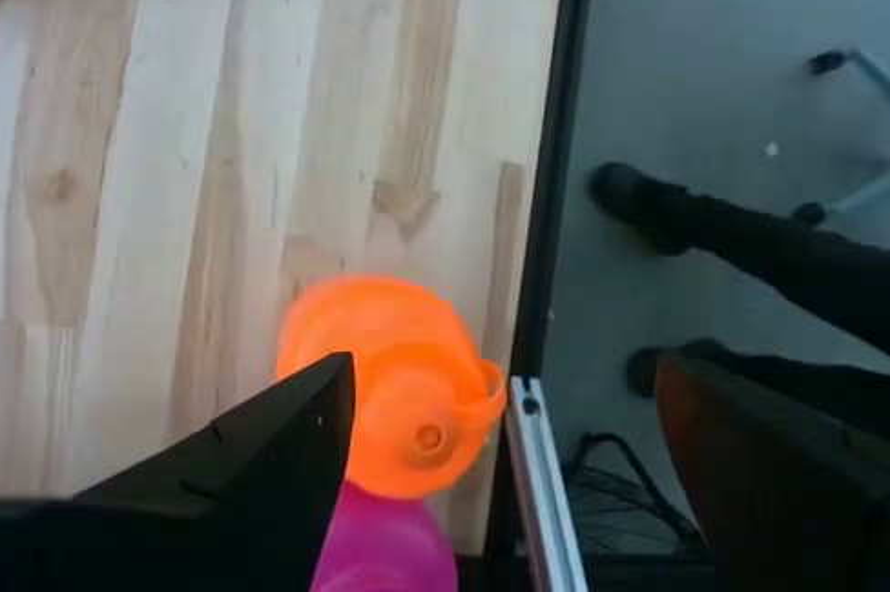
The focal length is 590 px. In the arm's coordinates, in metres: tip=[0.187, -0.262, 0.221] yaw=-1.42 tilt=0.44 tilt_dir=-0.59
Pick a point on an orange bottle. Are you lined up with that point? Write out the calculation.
Orange bottle: at (389, 383)
Spot straight below the gripper: (434, 334)
Error right in the image ~ -0.013 m
Error up in the image ~ -0.012 m
Image right, in the arm's axes = (cos(yaw), sin(yaw)) = (cos(-1.42), sin(-1.42)) = (0.150, -0.989)
Image up, in the arm's axes = (-sin(yaw), cos(yaw)) = (0.989, 0.150)
Move = error right * image right + error up * image up = -0.013 * (0.150, -0.989) + (-0.012) * (0.989, 0.150) = (-0.014, 0.011) m
Target = tip + move = (0.187, -0.262) + (-0.014, 0.011) = (0.173, -0.251) m
Distance to move = sqrt((-0.014)**2 + 0.011**2) = 0.018 m
Lined up (within 0.02 m)? 0.018 < 0.02, so yes
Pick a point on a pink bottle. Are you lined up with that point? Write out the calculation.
Pink bottle: at (383, 547)
Spot straight below the gripper: (434, 334)
Error right in the image ~ -0.006 m
Error up in the image ~ -0.081 m
Image right, in the arm's axes = (cos(yaw), sin(yaw)) = (cos(-1.42), sin(-1.42)) = (0.150, -0.989)
Image up, in the arm's axes = (-sin(yaw), cos(yaw)) = (0.989, 0.150)
Move = error right * image right + error up * image up = -0.006 * (0.150, -0.989) + (-0.081) * (0.989, 0.150) = (-0.081, -0.006) m
Target = tip + move = (0.187, -0.262) + (-0.081, -0.006) = (0.106, -0.268) m
Distance to move = sqrt((-0.081)**2 + (-0.006)**2) = 0.081 m
Lined up (within 0.02 m)? 0.081 >= 0.02, so no
